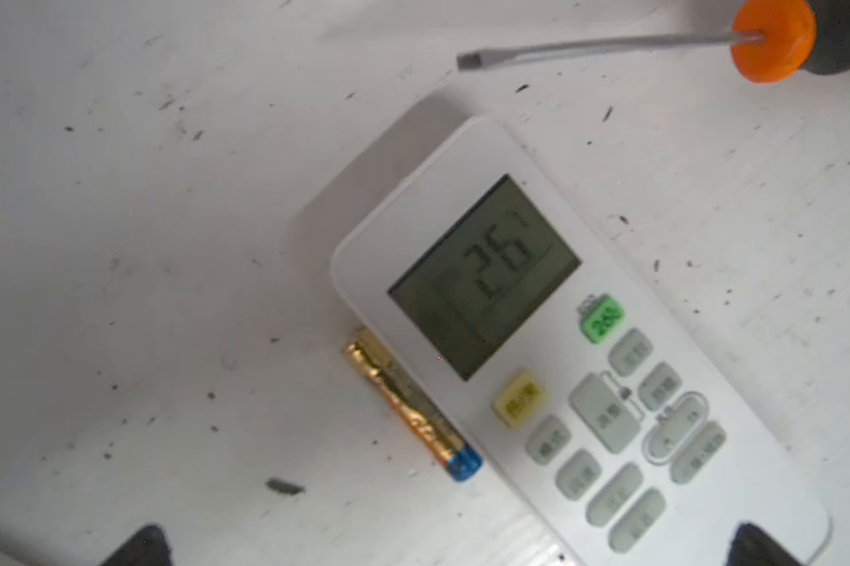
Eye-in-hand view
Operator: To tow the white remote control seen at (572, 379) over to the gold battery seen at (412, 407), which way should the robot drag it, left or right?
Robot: left
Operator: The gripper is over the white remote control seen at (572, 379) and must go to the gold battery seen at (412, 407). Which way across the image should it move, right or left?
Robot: left
